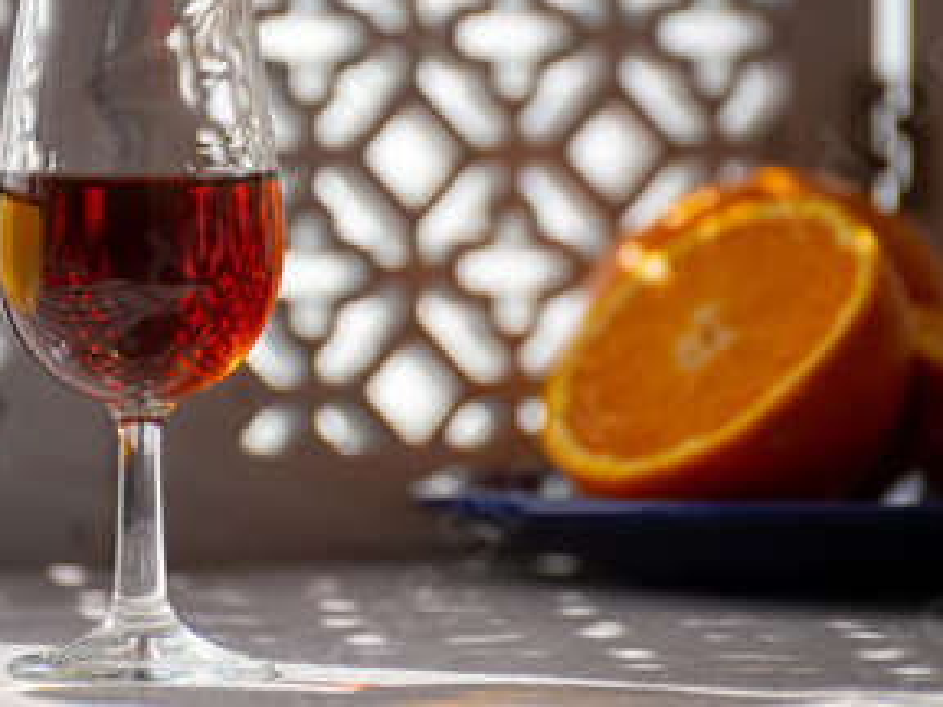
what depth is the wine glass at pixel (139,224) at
757 mm
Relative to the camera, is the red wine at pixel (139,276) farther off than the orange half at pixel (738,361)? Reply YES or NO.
NO
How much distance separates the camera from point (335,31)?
1006 mm
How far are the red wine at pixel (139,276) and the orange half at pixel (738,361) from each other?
213 mm
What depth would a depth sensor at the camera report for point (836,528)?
881 mm
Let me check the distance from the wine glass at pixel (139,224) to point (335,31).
256 mm
